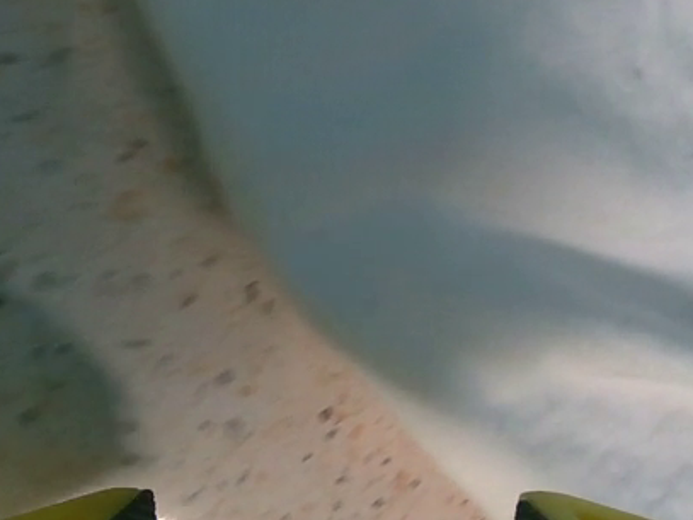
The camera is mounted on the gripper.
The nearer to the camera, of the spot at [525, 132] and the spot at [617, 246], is the spot at [525, 132].
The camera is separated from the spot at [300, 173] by 9.7cm.
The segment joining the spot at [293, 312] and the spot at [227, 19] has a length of 4.4cm.
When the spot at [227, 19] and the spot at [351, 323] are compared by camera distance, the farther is the spot at [351, 323].
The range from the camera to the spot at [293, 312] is 10.4cm.
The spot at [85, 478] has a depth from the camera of 9.4cm.
